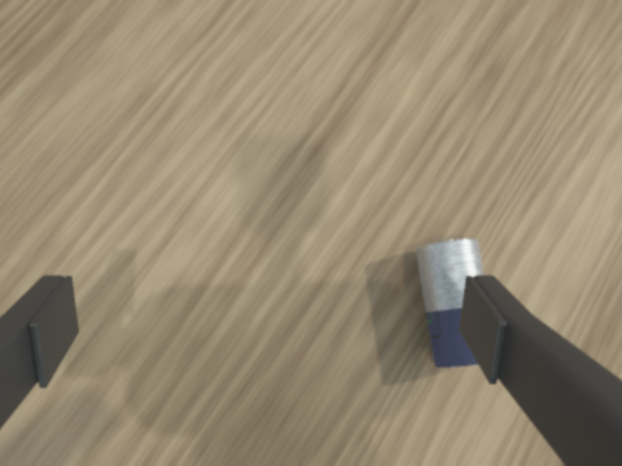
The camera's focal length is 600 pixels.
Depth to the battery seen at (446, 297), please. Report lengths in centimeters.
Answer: 24.3
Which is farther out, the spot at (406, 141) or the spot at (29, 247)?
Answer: spot at (406, 141)
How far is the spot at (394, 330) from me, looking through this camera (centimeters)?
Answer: 25.9
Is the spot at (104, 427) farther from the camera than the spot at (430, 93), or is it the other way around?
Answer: spot at (430, 93)
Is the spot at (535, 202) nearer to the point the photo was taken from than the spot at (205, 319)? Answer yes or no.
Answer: no
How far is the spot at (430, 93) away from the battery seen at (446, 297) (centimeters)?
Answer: 10.0
